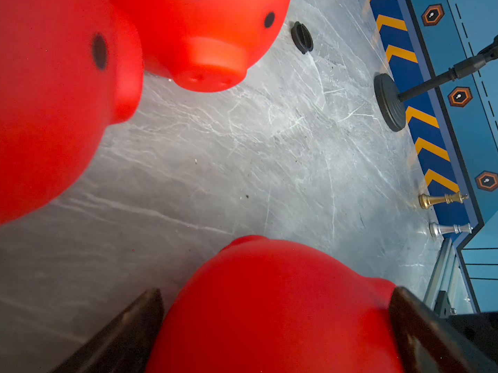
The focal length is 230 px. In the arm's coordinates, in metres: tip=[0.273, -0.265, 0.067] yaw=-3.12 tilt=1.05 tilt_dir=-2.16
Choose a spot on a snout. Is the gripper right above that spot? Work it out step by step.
Snout: at (209, 63)
Where the gripper would land: (277, 301)
Error right in the picture: about -0.037 m
Error up in the picture: about 0.092 m
Picture right, in the arm's axes = (cos(yaw), sin(yaw)) = (cos(-3.12), sin(-3.12)) = (-1.000, -0.022)
Picture up, in the arm's axes = (-sin(yaw), cos(yaw)) = (0.022, -1.000)
Move = error right * picture right + error up * picture up = -0.037 * (-1.000, -0.022) + 0.092 * (0.022, -1.000) = (0.039, -0.091) m
Goal = tip + move = (0.273, -0.265) + (0.039, -0.091) = (0.312, -0.356) m
Distance to move = sqrt(0.039^2 + (-0.091)^2) = 0.099 m
Lined up (within 0.02 m)? 0.099 >= 0.02, so no
